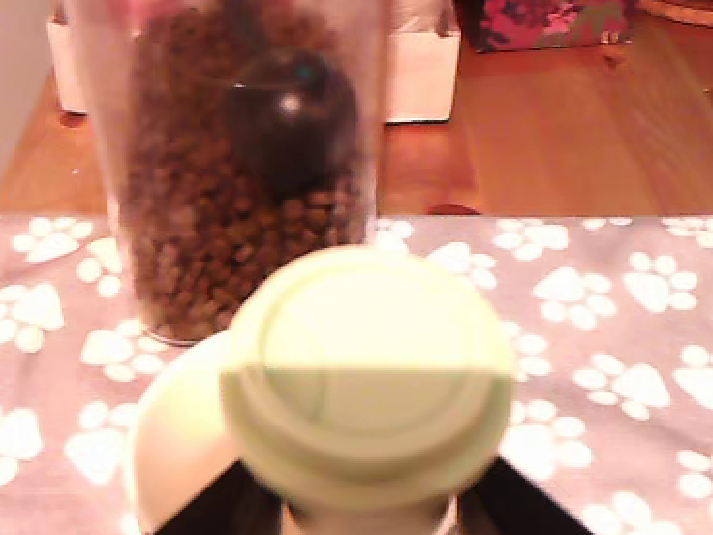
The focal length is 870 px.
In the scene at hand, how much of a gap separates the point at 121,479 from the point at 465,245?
0.180 metres

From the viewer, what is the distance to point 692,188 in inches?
16.83

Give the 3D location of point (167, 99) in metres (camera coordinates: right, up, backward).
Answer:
(-0.057, 0.051, -0.263)

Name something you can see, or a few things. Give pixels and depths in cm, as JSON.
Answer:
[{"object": "matching domed lid", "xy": [369, 375], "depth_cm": 10.0}]

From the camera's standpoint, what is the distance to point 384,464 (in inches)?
3.69

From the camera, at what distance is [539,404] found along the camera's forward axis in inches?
12.38

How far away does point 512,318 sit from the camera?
1.153ft

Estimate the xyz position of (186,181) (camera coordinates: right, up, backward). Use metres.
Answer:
(-0.055, 0.028, -0.283)

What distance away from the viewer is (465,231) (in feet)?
1.293

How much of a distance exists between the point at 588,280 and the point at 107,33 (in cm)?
21.9

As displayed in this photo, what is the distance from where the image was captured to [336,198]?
0.973 feet

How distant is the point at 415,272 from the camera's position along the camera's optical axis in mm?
110

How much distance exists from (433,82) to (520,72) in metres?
0.086

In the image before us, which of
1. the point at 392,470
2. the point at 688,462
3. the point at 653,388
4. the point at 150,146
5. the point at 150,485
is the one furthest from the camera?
the point at 653,388

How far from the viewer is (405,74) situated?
0.442 m

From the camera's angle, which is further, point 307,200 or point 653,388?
point 653,388

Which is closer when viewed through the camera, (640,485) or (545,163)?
(640,485)

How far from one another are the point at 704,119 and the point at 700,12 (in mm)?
114
